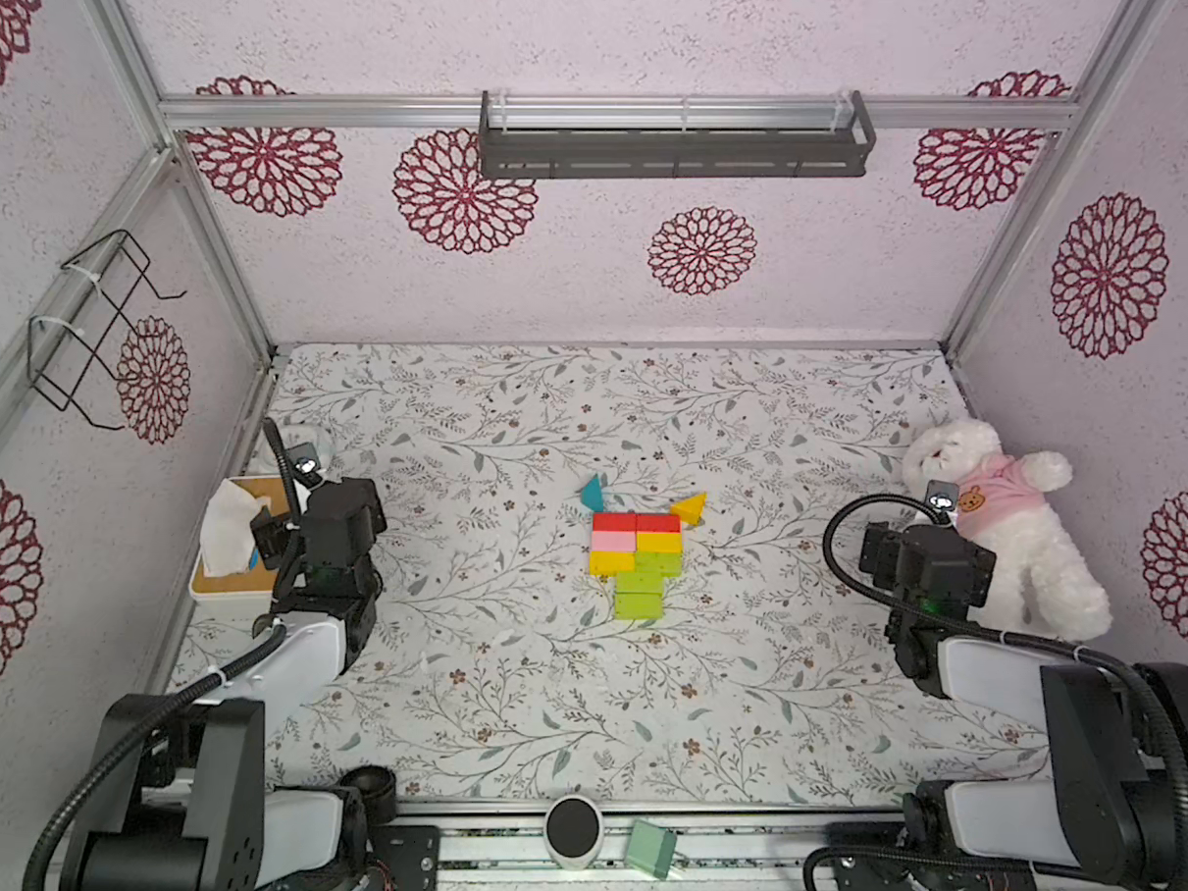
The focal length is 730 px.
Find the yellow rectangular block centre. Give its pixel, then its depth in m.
(665, 539), 0.995 m
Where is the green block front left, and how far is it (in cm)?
(631, 603), 95.0 cm
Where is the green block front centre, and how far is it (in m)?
(631, 580), 0.952 m
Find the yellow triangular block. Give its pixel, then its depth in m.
(691, 509), 1.021 m
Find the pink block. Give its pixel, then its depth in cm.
(614, 539), 99.1 cm
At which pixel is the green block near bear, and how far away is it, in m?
(668, 563), 0.965 m
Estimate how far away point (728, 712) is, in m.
0.86
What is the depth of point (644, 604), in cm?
94.1
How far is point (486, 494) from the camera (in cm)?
105.7
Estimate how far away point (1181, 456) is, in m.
0.82
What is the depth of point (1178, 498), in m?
0.83
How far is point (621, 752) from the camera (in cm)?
83.1
